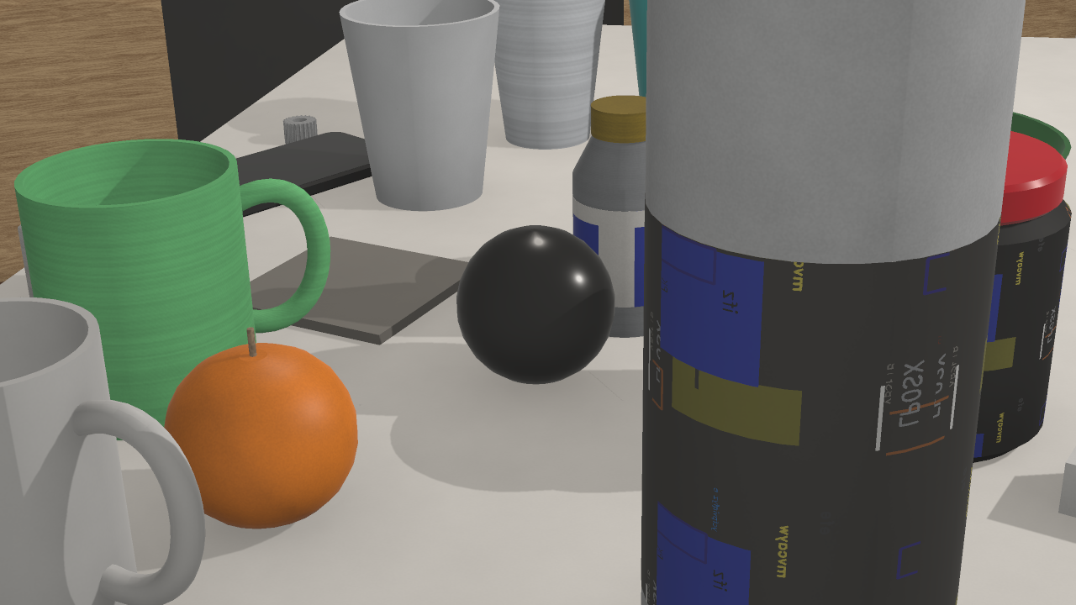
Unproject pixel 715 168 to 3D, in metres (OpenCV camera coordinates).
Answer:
(0.040, -0.031, 0.331)

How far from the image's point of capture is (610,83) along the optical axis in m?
1.057

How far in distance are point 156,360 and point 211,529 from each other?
83mm

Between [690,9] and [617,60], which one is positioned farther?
[617,60]

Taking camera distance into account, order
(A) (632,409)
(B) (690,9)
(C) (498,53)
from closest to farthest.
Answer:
1. (B) (690,9)
2. (A) (632,409)
3. (C) (498,53)

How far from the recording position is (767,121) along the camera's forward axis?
1.048 feet

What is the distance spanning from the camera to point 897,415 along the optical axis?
0.345m

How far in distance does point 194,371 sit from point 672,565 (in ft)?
0.662

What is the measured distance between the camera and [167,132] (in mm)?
3201

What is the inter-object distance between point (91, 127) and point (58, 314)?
283.5cm

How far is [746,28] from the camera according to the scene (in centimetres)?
31.4

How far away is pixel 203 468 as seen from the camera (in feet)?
1.600

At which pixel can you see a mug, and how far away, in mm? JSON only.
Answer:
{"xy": [158, 255], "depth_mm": 553}

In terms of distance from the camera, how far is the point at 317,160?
87.8cm

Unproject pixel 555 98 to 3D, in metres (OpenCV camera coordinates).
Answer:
(0.011, -0.126, 0.900)

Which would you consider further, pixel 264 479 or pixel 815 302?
pixel 264 479

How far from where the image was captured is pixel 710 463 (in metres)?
0.361

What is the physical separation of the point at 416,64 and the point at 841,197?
48.1 cm
